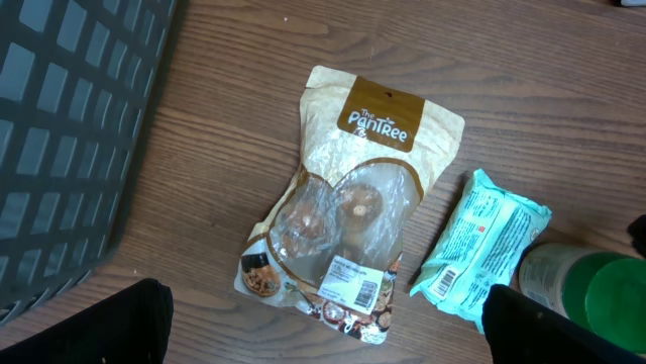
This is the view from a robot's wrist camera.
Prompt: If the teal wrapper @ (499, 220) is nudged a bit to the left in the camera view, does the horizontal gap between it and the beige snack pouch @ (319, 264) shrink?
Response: Yes

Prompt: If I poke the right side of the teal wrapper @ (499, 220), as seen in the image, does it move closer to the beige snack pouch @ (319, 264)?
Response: Yes

